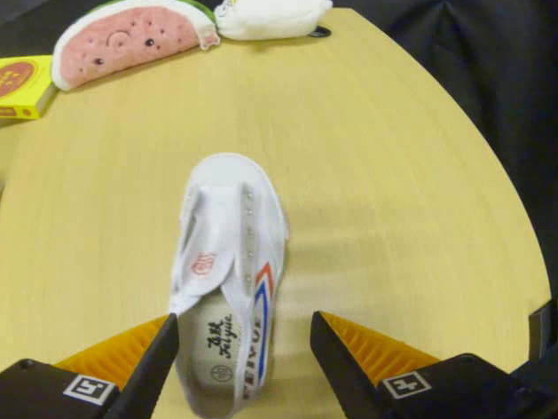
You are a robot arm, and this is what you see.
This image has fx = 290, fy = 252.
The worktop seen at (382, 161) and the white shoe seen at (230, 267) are twenty-two centimetres apart.
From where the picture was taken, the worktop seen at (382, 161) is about thirty centimetres away.
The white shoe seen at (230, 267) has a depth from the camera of eighteen centimetres.
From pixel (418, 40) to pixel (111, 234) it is ninety-eight centimetres.
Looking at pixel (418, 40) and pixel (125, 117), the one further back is pixel (418, 40).
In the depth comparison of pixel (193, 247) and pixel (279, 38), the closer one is pixel (193, 247).
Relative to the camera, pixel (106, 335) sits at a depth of twenty centimetres.
